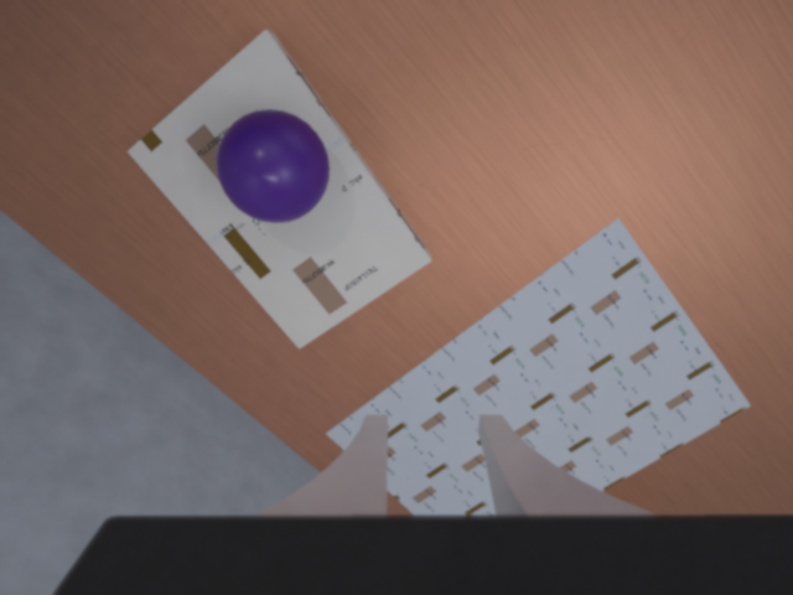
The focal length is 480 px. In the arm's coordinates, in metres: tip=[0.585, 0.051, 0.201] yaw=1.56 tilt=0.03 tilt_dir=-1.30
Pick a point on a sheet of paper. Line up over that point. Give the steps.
Sheet of paper: at (556, 382)
Where the gripper would land: (417, 216)
Gap right in the image ≈ 0.120 m
Gap up in the image ≈ -0.140 m
Image right, in the arm's axes = (cos(yaw), sin(yaw)) = (cos(1.56), sin(1.56)) = (0.011, 1.000)
Image up, in the arm's axes = (-sin(yaw), cos(yaw)) = (-1.000, 0.011)
Move = gap right * image right + gap up * image up = 0.120 * (0.011, 1.000) + (-0.140) * (-1.000, 0.011) = (0.141, 0.118) m
Target = tip + move = (0.585, 0.051) + (0.141, 0.118) = (0.726, 0.169) m
Length of the move = sqrt(0.141^2 + 0.118^2) = 0.184 m
Lined up already (within 0.02 m)? 0.184 >= 0.02, so no
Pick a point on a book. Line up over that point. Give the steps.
Book: at (307, 251)
Where the gripper would land: (417, 216)
Gap right in the image ≈ -0.078 m
Gap up in the image ≈ -0.022 m
Image right, in the arm's axes = (cos(yaw), sin(yaw)) = (cos(1.56), sin(1.56)) = (0.011, 1.000)
Image up, in the arm's axes = (-sin(yaw), cos(yaw)) = (-1.000, 0.011)
Move = gap right * image right + gap up * image up = -0.078 * (0.011, 1.000) + (-0.022) * (-1.000, 0.011) = (0.021, -0.078) m
Target = tip + move = (0.585, 0.051) + (0.021, -0.078) = (0.606, -0.027) m
Length of the move = sqrt(0.021^2 + (-0.078)^2) = 0.081 m
Lined up already (within 0.02 m)? 0.081 >= 0.02, so no
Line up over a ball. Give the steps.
Ball: at (273, 166)
Where the gripper would land: (417, 216)
Gap right in the image ≈ -0.079 m
Gap up in the image ≈ 0.044 m
Image right, in the arm's axes = (cos(yaw), sin(yaw)) = (cos(1.56), sin(1.56)) = (0.011, 1.000)
Image up, in the arm's axes = (-sin(yaw), cos(yaw)) = (-1.000, 0.011)
Move = gap right * image right + gap up * image up = -0.079 * (0.011, 1.000) + 0.044 * (-1.000, 0.011) = (-0.045, -0.079) m
Target = tip + move = (0.585, 0.051) + (-0.045, -0.079) = (0.540, -0.028) m
Length of the move = sqrt((-0.045)^2 + (-0.079)^2) = 0.091 m
Lined up already (within 0.02 m)? 0.091 >= 0.02, so no
